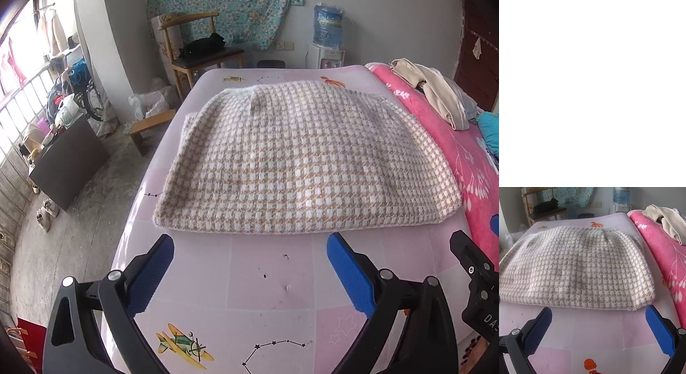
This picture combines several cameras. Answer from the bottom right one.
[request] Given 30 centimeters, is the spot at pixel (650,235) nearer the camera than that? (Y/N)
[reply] N
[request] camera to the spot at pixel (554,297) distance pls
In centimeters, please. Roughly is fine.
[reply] Depth: 23 centimeters.
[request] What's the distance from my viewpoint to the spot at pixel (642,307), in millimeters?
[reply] Somewhere near 240 millimeters.
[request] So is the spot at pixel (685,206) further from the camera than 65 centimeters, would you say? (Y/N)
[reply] Y
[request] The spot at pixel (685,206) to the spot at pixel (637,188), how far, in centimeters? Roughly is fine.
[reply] About 111 centimeters apart.
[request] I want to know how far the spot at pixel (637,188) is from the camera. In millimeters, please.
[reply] It's roughly 1289 millimeters from the lens.
